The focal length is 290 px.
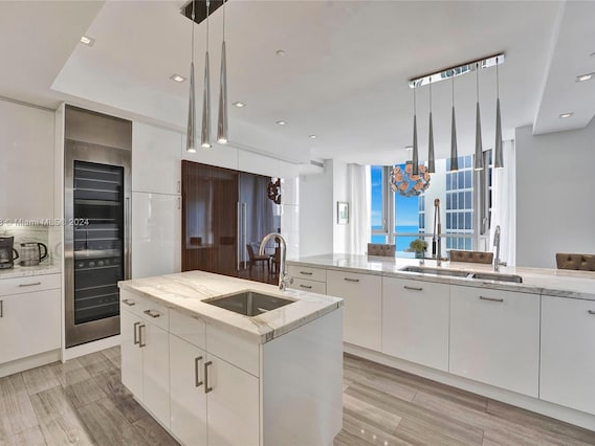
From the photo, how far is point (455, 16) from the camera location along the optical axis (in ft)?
6.66

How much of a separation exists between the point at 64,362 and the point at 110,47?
9.64 feet

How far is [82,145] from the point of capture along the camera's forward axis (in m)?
2.83

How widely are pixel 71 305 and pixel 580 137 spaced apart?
638 cm

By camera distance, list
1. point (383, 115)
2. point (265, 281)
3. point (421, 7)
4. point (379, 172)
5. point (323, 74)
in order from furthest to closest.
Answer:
point (379, 172)
point (265, 281)
point (383, 115)
point (323, 74)
point (421, 7)

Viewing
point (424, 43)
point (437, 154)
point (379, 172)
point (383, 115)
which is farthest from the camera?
point (379, 172)

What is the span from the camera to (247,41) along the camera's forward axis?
226 cm

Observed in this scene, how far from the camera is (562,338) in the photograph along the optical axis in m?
1.95

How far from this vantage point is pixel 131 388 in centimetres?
203

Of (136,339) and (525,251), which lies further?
(525,251)

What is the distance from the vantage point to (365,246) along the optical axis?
24.6 ft

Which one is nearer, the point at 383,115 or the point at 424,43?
the point at 424,43

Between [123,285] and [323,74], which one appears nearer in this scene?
[123,285]

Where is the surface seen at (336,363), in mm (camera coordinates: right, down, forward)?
(224, 810, 1653)

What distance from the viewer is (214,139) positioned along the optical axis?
381 centimetres

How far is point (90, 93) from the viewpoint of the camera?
2.68m

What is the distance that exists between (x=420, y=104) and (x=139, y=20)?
10.0ft

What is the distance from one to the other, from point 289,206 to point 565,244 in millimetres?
4054

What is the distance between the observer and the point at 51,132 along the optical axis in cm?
292

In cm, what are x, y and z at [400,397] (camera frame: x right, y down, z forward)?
(80, 136, 226)

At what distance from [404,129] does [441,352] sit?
11.0 ft

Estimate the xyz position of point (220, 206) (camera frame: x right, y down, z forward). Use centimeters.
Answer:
(-107, -22, 396)

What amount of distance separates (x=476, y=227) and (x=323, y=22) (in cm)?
605
